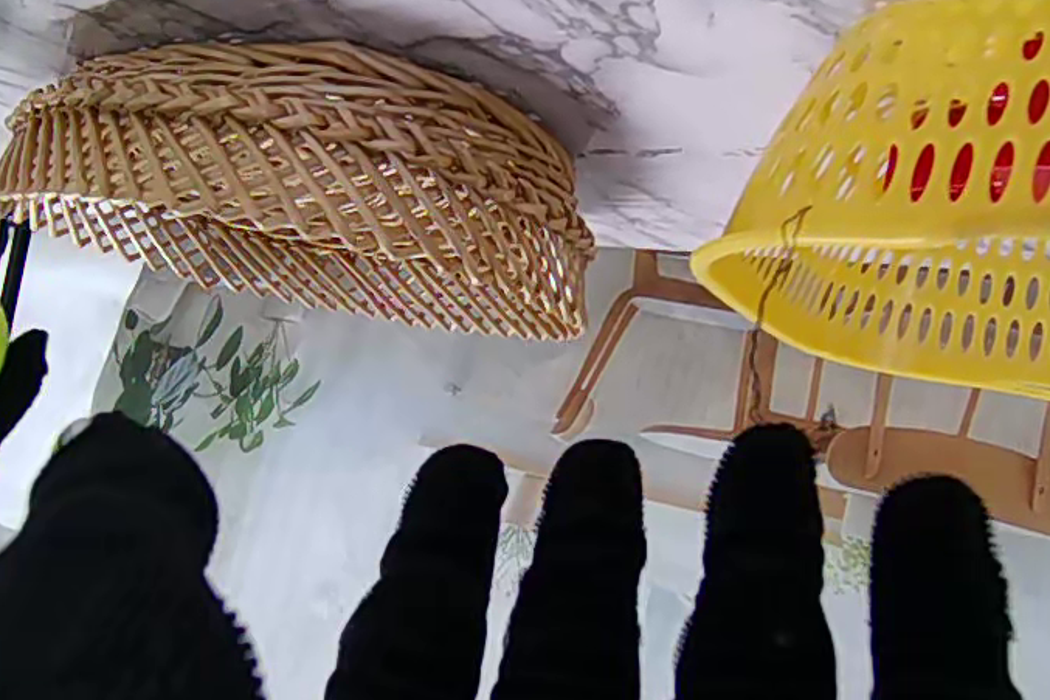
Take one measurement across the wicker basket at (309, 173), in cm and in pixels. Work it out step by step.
Physical size: about 24.4 cm
Edge pixels: (12, 114), (584, 223)
Apparent size = sqrt((584 - 12)^2 + (223 - 114)^2) = 582 px
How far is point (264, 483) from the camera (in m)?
0.93
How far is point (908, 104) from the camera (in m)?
0.17
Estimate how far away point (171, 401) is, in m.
1.05
